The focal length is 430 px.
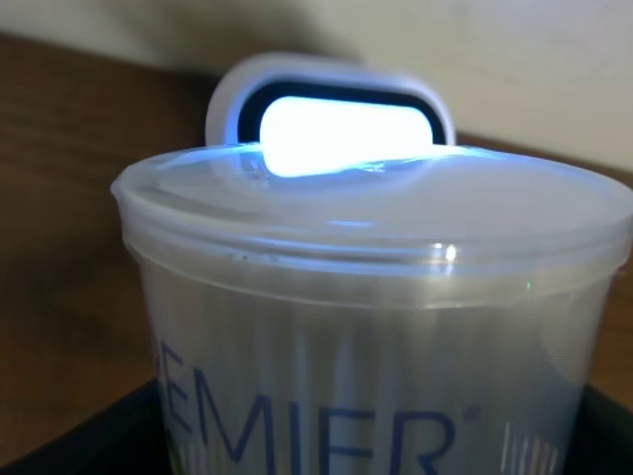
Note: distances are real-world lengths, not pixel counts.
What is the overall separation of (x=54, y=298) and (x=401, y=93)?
14.7 centimetres

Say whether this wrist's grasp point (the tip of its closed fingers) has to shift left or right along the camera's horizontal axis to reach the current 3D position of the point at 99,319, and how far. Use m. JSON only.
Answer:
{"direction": "left", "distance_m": 0.092}

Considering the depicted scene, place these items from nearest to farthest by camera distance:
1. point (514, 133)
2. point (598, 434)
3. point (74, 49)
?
point (598, 434) → point (74, 49) → point (514, 133)

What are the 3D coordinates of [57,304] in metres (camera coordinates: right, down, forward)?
(-0.095, 0.025, 0.169)

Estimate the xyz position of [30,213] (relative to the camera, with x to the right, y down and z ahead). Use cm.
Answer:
(-10.7, -0.9, 17.3)

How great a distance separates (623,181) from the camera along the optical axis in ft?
1.092

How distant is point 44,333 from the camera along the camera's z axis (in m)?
0.165

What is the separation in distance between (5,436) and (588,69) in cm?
30.2

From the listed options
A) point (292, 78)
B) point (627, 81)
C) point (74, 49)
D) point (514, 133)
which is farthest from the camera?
point (514, 133)

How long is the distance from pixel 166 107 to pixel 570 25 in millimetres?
190

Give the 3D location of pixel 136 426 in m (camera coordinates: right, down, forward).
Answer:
(-0.030, 0.032, 0.075)

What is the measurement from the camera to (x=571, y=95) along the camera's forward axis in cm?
23.9

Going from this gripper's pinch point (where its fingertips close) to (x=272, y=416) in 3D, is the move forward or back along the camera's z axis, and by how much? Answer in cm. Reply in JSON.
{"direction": "back", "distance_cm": 3.5}

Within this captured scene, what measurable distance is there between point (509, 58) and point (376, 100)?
0.115 meters

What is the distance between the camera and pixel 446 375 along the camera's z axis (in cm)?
5.7

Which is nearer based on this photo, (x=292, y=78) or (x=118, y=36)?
(x=292, y=78)

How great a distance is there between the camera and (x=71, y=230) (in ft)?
0.580

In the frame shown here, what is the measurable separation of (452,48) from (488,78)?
3.6 cm

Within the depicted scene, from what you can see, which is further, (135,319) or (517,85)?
(517,85)

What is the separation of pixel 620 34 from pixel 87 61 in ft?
0.807

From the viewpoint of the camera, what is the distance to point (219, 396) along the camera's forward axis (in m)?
0.063

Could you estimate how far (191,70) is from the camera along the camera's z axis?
0.212m

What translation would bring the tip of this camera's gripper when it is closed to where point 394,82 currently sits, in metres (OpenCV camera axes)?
(0.017, -0.086, 0.048)

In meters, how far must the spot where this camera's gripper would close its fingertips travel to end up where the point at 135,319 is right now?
0.115

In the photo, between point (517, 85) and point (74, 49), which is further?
point (517, 85)

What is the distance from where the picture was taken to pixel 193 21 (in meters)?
0.188

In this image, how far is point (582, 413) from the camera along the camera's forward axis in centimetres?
7.0
